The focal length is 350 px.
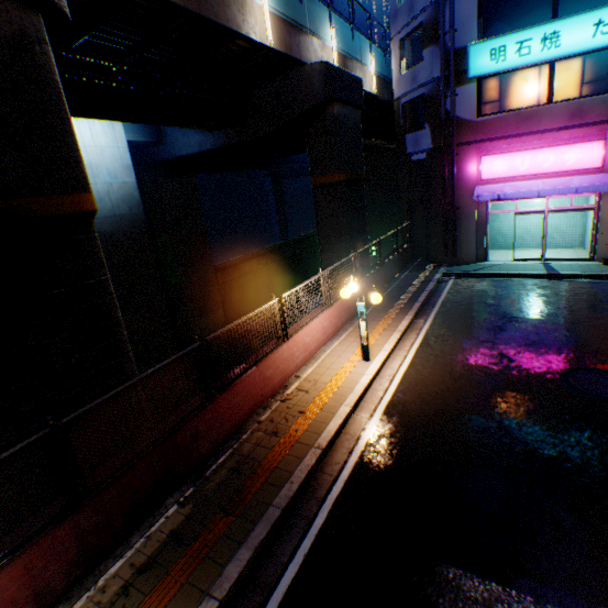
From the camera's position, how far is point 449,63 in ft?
49.5

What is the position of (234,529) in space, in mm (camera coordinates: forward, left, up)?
(5450, 1018, -3353)

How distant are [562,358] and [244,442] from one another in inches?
316

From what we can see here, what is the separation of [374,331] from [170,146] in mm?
14625

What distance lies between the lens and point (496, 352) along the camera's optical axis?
9532 mm

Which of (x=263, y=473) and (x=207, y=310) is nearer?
(x=263, y=473)

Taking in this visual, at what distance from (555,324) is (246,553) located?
10.5 meters

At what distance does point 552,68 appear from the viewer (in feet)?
45.5

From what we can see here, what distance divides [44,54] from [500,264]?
700 inches

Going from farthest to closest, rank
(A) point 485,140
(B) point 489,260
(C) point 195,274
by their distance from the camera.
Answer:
(C) point 195,274
(B) point 489,260
(A) point 485,140

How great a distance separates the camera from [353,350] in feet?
34.0

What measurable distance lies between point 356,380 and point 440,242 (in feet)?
39.3

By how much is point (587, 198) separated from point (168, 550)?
2167 centimetres

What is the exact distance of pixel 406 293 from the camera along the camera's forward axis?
14563mm

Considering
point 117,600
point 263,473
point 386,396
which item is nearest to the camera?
point 117,600

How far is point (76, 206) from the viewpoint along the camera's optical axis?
6111 millimetres

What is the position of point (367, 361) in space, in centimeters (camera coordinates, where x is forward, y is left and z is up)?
(963, -176, -155)

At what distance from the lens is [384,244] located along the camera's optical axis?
4793 cm

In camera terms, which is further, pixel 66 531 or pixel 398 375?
pixel 398 375

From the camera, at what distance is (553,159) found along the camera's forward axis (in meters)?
14.5

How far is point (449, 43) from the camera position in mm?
14596

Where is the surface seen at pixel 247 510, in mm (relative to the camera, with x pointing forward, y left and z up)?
(5722, 866, -3239)

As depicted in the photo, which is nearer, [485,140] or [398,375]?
[398,375]
